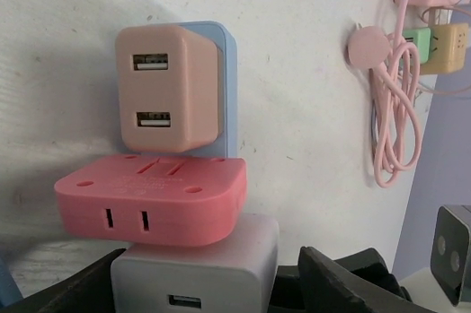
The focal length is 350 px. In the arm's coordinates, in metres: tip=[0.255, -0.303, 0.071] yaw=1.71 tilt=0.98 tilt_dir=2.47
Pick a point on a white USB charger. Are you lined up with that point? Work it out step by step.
White USB charger: at (197, 281)
Where the gripper would land if lowered vertically: (214, 256)
Gap right in the image ≈ -0.028 m
Gap up in the image ≈ 0.006 m (measured parallel to the ground, though from here the point appears below the landing spot)
Image right, in the arm's axes = (cos(yaw), sin(yaw)) = (cos(1.71), sin(1.71)) = (-0.139, 0.990)
Image up, in the arm's axes = (-sin(yaw), cos(yaw)) = (-0.990, -0.139)
Move = gap right × image right + gap up × image up = -0.028 × (-0.139, 0.990) + 0.006 × (-0.990, -0.139) = (-0.002, -0.029) m
New position = tip + move = (0.255, -0.303) + (-0.002, -0.029) = (0.253, -0.332) m
Distance to move = √((-0.002)² + (-0.029)²) = 0.029 m
Lined up (within 0.02 m)? 0.029 ≥ 0.02, so no
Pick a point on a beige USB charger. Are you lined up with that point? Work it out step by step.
Beige USB charger: at (165, 88)
Where the gripper would land if lowered vertically: (214, 256)
Gap right in the image ≈ -0.024 m
Gap up in the image ≈ 0.067 m
Image right, in the arm's axes = (cos(yaw), sin(yaw)) = (cos(1.71), sin(1.71)) = (-0.139, 0.990)
Image up, in the arm's axes = (-sin(yaw), cos(yaw)) = (-0.990, -0.139)
Move = gap right × image right + gap up × image up = -0.024 × (-0.139, 0.990) + 0.067 × (-0.990, -0.139) = (-0.063, -0.033) m
New position = tip + move = (0.255, -0.303) + (-0.063, -0.033) = (0.192, -0.336) m
Distance to move = √((-0.063)² + (-0.033)²) = 0.071 m
Lined up (within 0.02 m)? 0.071 ≥ 0.02, so no
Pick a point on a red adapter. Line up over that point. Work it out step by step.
Red adapter: at (152, 200)
Where the gripper would land if lowered vertically: (214, 256)
Gap right in the image ≈ -0.036 m
Gap up in the image ≈ 0.032 m
Image right, in the arm's axes = (cos(yaw), sin(yaw)) = (cos(1.71), sin(1.71)) = (-0.139, 0.990)
Image up, in the arm's axes = (-sin(yaw), cos(yaw)) = (-0.990, -0.139)
Move = gap right × image right + gap up × image up = -0.036 × (-0.139, 0.990) + 0.032 × (-0.990, -0.139) = (-0.027, -0.040) m
New position = tip + move = (0.255, -0.303) + (-0.027, -0.040) = (0.228, -0.343) m
Distance to move = √((-0.027)² + (-0.040)²) = 0.048 m
Lined up before moving (within 0.02 m)? 0.048 ≥ 0.02, so no
